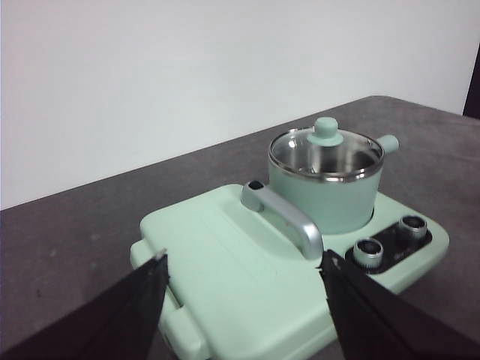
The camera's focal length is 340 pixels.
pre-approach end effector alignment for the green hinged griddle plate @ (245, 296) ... Left: 1 mm, then down: 154 mm.
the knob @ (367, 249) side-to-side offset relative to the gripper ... Right: 143 mm.
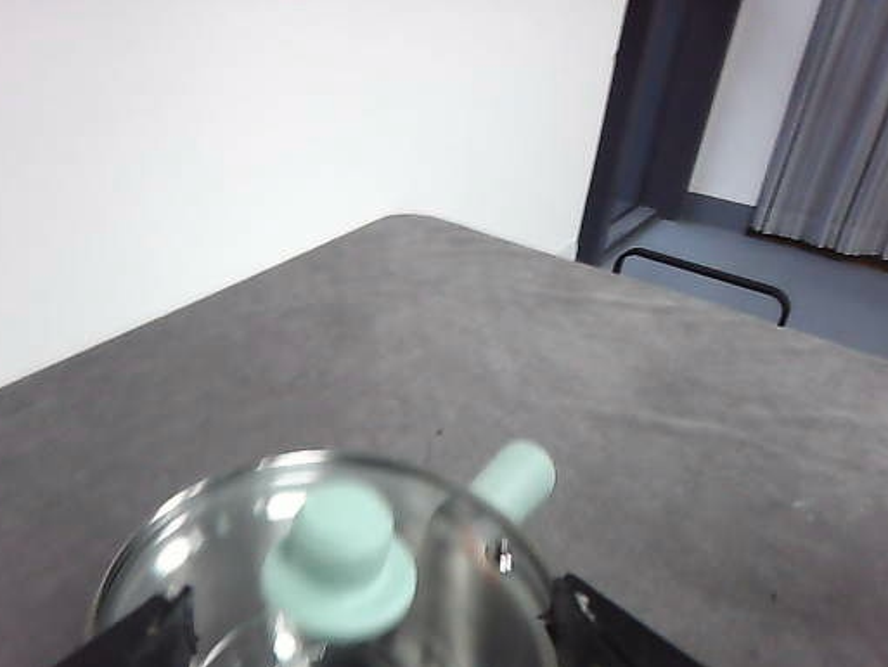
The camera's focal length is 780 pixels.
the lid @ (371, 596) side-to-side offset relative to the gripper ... Left: 2 mm.
